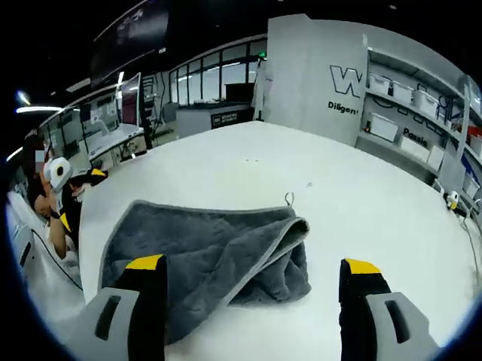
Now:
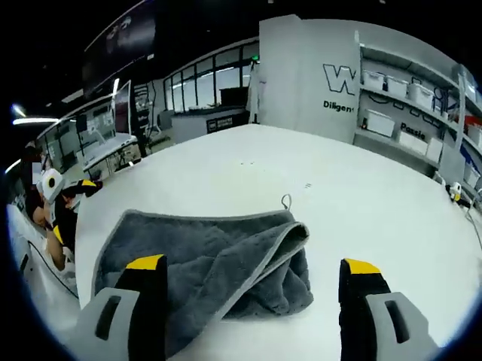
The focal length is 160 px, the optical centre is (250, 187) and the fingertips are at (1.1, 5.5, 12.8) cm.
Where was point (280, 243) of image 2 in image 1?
[283, 235]
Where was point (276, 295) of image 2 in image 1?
[278, 282]
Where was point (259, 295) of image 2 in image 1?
[263, 281]
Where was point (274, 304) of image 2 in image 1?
[276, 291]
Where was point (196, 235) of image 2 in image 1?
[204, 226]
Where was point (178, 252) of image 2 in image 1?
[187, 242]
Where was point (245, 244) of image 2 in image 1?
[251, 235]
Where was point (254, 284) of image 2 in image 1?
[259, 271]
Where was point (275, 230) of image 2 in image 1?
[278, 224]
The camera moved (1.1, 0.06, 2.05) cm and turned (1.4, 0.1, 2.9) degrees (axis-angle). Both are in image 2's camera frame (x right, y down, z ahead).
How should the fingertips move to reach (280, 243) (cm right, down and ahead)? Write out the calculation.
In image 1: (283, 235)
Lens distortion: small
Corrected for the turn = (283, 235) rotated by (-1.4, -0.1, -2.9) degrees = (285, 238)
Parallax in x = 285 - 280 = 5 px, too small to triangulate
Depth ≈ 16.4 cm
Right of the camera ≈ 3.2 cm
Down from the camera ≈ 6.0 cm
From the fingertips = (right, down, depth) - fingertips = (3.2, 6.0, 16.4) - (1.1, 5.5, 12.8) = (2.1, 0.5, 3.6) cm
Would closing now pinch that exact spot? no
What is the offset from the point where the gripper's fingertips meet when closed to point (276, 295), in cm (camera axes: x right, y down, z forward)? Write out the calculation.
In image 1: (278, 282)
Lens distortion: too large to triangulate
Depth ≈ 13.7 cm
Right of the camera ≈ 2.6 cm
Down from the camera ≈ 11.2 cm
From the fingertips = (right, down, depth) - fingertips = (2.6, 11.2, 13.7) - (1.1, 5.5, 12.8) = (1.5, 5.7, 0.9) cm
Would closing now pinch that exact spot? no
